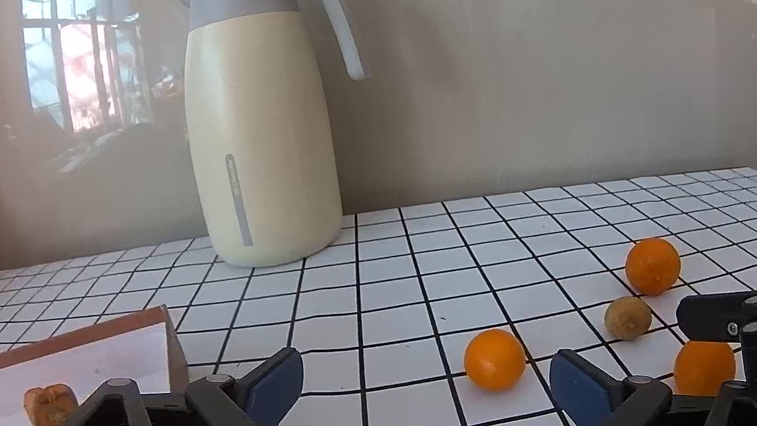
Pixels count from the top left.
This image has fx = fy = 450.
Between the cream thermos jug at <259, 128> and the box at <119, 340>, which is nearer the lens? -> The box.
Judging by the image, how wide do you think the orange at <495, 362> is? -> Roughly 3.1 centimeters.
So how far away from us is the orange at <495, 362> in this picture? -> Roughly 21.3 centimeters.
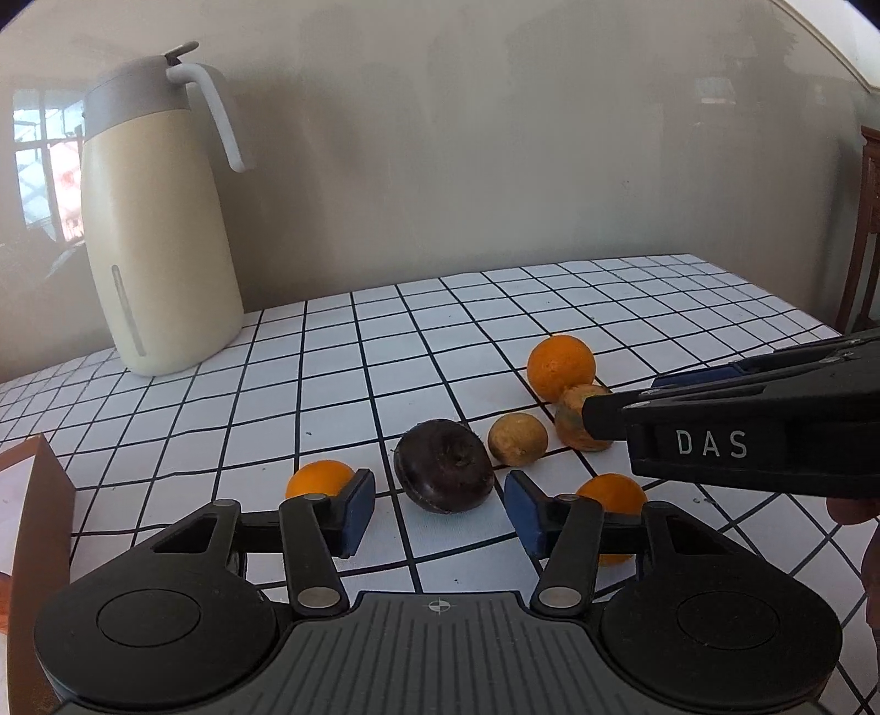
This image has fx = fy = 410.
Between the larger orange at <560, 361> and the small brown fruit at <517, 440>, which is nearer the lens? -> The small brown fruit.
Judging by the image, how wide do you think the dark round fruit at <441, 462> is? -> Roughly 3.9 centimeters.
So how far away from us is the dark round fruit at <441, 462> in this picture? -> Roughly 16.7 centimeters.
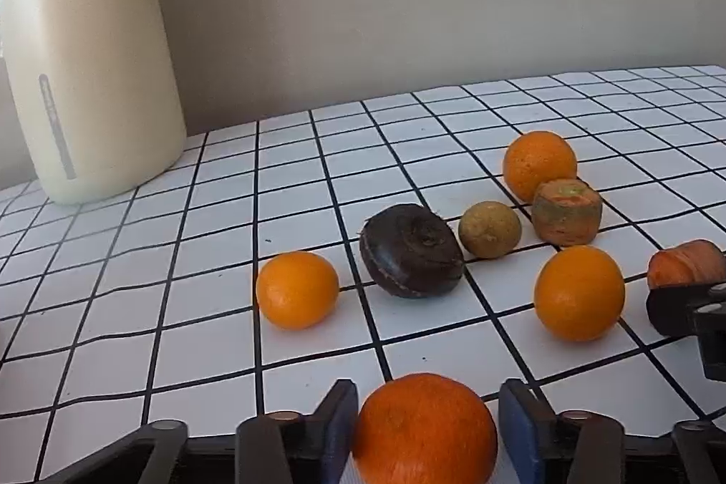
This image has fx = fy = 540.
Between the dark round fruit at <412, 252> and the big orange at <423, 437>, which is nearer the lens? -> The big orange.
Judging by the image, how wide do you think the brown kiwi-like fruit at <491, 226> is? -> Roughly 2.8 centimeters.
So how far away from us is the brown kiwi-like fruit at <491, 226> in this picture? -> Roughly 23.5 centimeters.
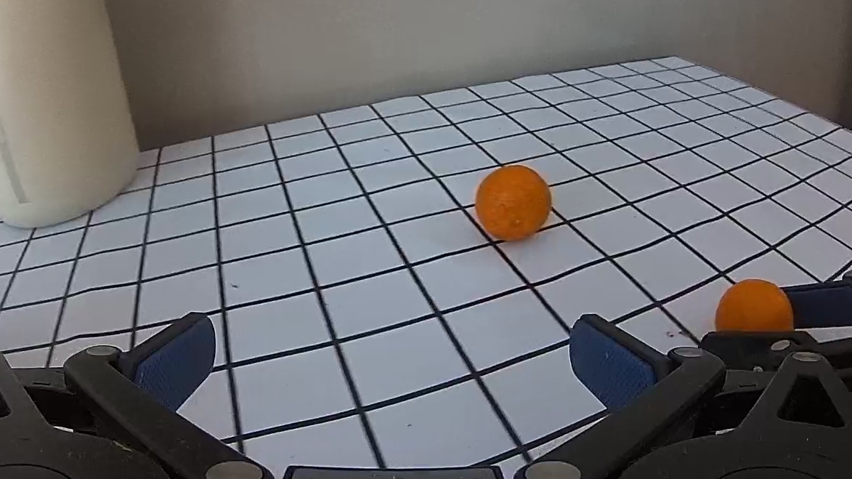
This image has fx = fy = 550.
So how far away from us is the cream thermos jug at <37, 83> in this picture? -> Roughly 29.4 centimeters.
